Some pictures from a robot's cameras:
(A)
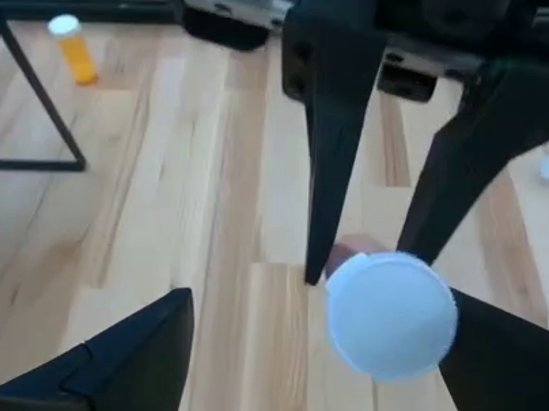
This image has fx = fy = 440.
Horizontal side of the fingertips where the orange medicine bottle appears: left
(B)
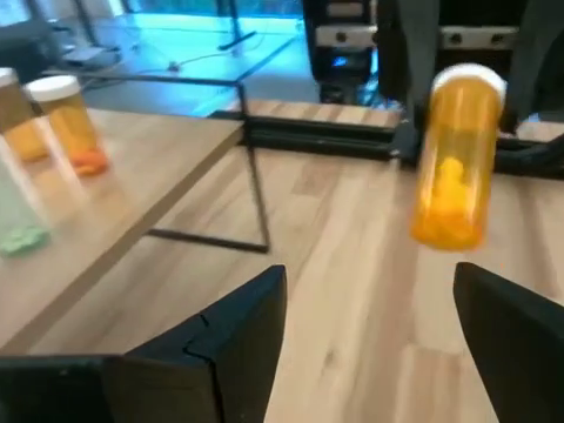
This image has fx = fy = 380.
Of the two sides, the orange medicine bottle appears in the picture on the right.
